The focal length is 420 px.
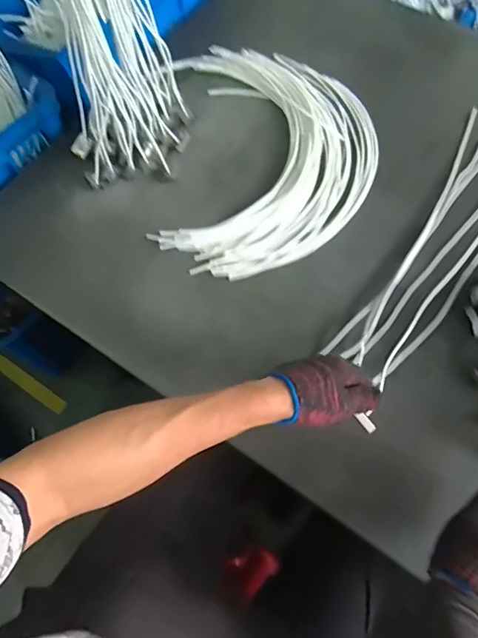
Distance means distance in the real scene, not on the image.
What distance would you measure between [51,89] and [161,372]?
21.60 inches

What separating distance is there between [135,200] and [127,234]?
66 millimetres

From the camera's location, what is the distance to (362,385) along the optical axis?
18.42 inches

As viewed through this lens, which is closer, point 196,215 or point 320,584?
point 320,584

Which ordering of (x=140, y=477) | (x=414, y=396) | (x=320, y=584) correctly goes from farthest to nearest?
(x=414, y=396)
(x=320, y=584)
(x=140, y=477)

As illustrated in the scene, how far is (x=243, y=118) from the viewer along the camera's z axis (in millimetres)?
776

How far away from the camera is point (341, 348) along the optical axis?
0.61m

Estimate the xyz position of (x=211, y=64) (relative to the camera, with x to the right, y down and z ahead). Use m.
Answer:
(-0.053, -0.499, 0.826)

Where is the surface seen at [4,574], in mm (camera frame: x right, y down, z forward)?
(-171, 187, 307)

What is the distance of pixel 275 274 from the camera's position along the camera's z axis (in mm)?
666

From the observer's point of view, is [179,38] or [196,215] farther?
[179,38]

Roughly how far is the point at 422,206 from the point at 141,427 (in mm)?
583

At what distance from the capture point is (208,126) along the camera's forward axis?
776 mm

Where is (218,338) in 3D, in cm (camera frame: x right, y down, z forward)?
(-3.0, 2.9, 62.1)

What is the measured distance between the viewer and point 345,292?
65.7 centimetres

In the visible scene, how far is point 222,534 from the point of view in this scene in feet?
2.34

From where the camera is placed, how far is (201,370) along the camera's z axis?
1.994ft

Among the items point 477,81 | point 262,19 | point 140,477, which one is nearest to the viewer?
point 140,477

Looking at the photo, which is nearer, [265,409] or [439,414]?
[265,409]

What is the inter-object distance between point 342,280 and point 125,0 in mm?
498

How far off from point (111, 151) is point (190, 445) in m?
0.56

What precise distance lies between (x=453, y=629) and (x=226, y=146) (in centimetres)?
74.0

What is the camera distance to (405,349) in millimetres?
613
